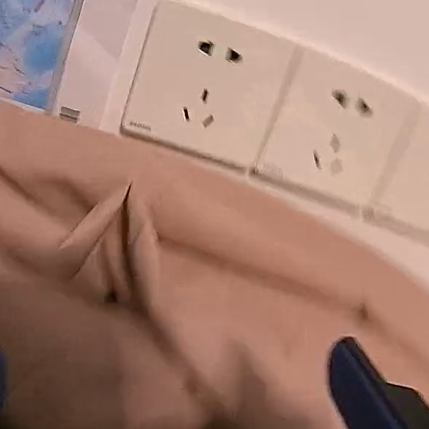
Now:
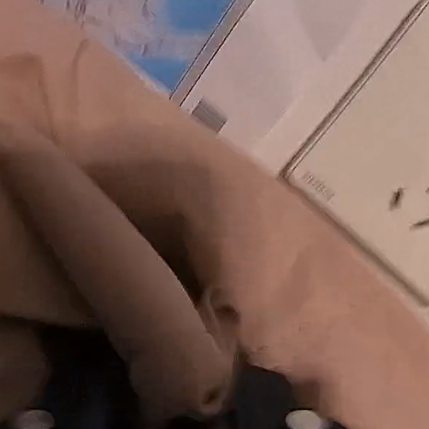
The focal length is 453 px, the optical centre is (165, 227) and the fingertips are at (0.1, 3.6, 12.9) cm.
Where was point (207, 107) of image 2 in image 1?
[67, 109]
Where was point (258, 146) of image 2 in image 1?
[102, 120]
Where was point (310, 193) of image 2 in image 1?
[138, 131]
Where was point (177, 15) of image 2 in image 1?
[34, 65]
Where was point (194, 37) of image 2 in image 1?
[47, 73]
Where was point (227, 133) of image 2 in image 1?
[82, 119]
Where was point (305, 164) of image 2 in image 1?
[129, 118]
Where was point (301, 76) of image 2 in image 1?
[109, 72]
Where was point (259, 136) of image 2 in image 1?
[100, 114]
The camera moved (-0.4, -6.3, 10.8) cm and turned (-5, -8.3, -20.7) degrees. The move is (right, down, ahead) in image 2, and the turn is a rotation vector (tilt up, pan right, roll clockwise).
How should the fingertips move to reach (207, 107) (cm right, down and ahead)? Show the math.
Match in image 1: (67, 109)
Lens distortion: too large to triangulate
Estimated depth ≈ 15.7 cm
Right of the camera = (x − centre x) × depth / focal length = (207 − 165) × 15.7 / 453 = 1.5 cm
Down from the camera = (y − centre y) × depth / focal length = (107 − 227) × 15.7 / 453 = -4.2 cm
From the fingertips = (right, down, depth) − fingertips = (1.5, -4.2, 15.7) − (0.1, 3.6, 12.9) = (1.4, -7.8, 2.8) cm
Between the fingers? no
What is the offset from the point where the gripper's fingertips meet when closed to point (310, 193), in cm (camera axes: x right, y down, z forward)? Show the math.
Match in image 1: (138, 131)
Lens distortion: small
Without the rotation = (138, 131) rotated by (5, 8.3, 20.7) degrees = (247, 97)
Shift in y = 97 − 193 = -96 px
Pixels from centre = 97 − 227 = -130 px
Depth = (focal length × move down − pixels from centre × move ahead) / shift = (453 × (-6.3) − (-130) × 10.8) / (-96) = (-2853.9 − (-1404)) / (-96) = -1449.9 / (-96) = 15.1 cm
Right of the camera ≈ 5.0 cm
Down from the camera ≈ -1.2 cm
From the fingertips = (right, down, depth) − fingertips = (5.0, -1.2, 15.1) − (0.1, 3.6, 12.9) = (4.9, -4.8, 2.2) cm
Between the fingers? no
